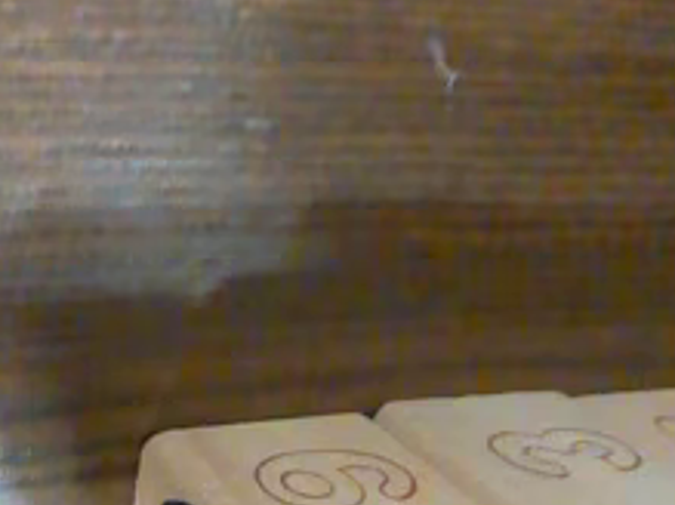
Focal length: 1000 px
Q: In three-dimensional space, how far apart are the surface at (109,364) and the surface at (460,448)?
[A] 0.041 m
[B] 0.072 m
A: [A]
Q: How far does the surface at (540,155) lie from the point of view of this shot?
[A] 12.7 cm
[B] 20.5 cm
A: [A]
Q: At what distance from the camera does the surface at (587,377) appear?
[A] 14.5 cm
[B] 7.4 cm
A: [A]
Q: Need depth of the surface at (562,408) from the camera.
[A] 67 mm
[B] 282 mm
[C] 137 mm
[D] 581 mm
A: [C]
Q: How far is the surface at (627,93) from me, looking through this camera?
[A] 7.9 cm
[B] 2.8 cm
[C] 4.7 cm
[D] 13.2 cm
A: [D]
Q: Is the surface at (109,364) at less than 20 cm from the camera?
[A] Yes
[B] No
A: [A]
